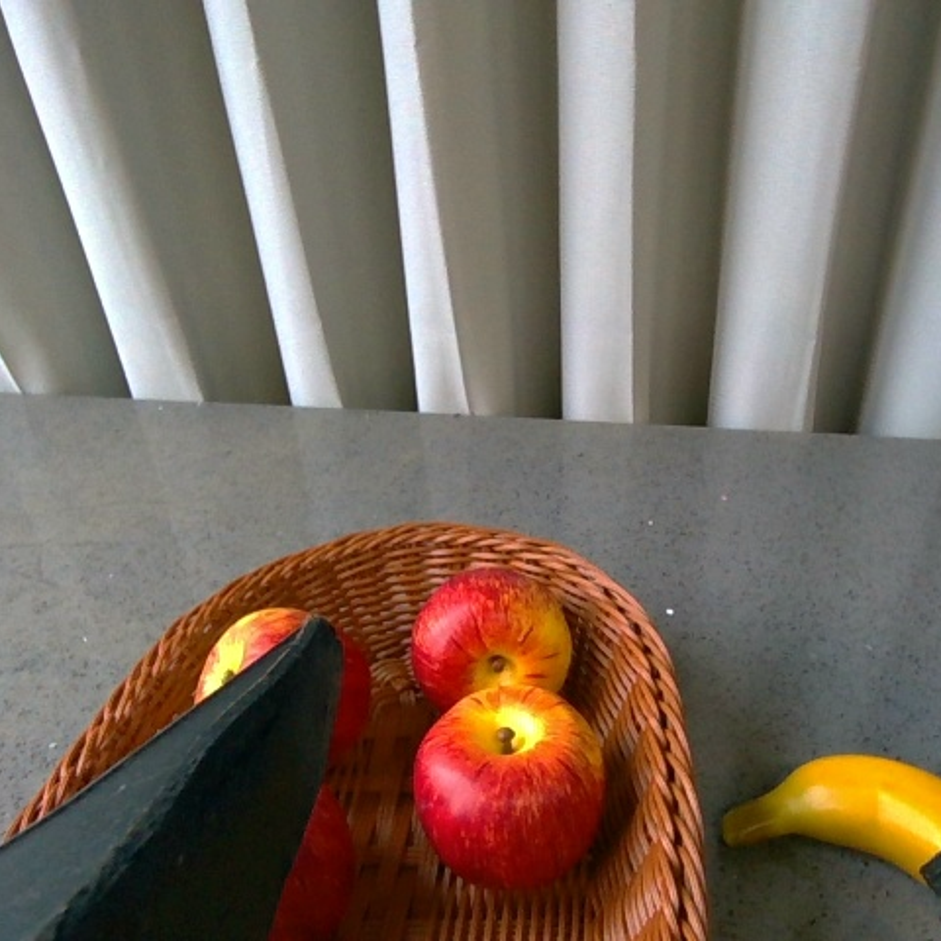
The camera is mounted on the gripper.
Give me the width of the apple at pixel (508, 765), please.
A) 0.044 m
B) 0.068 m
B)
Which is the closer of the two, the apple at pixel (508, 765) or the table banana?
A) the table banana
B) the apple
B)
